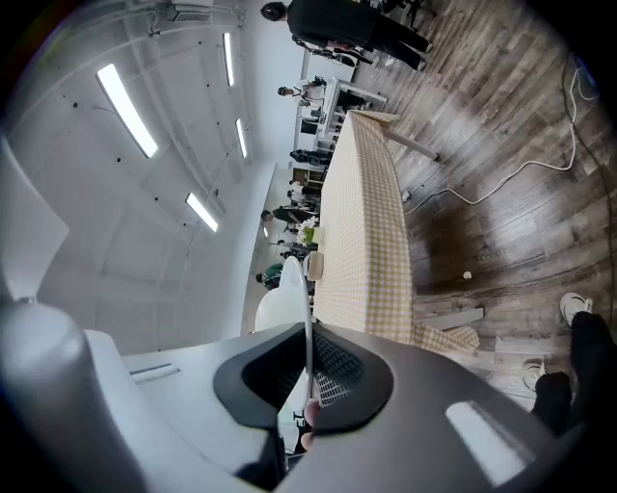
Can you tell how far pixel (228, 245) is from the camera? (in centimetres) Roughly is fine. about 396 cm
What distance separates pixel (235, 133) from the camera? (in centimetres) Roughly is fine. about 353 cm
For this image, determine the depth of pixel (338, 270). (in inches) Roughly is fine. about 24 in
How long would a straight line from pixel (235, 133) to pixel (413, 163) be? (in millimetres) about 4939 mm
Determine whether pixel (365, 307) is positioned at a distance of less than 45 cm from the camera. yes
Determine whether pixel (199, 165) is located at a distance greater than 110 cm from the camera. yes
